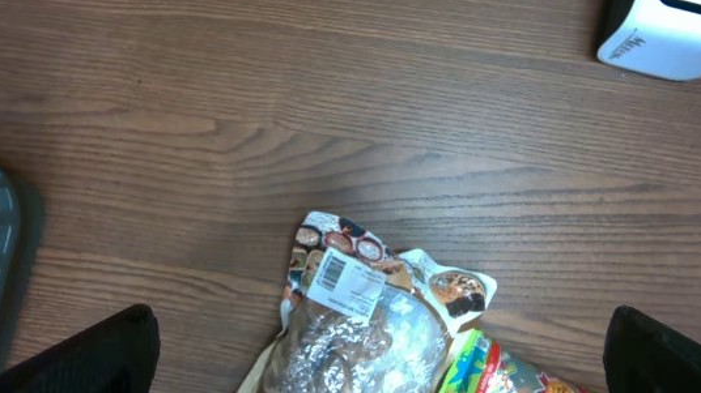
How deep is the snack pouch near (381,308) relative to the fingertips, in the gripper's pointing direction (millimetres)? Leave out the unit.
161
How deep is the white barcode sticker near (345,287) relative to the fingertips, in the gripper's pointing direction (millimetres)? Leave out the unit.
170
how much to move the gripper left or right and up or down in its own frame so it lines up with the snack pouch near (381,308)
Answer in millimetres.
3 right / 144 down
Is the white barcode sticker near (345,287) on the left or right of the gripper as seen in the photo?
left
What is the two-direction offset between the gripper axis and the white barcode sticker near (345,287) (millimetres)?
22 left / 132 down
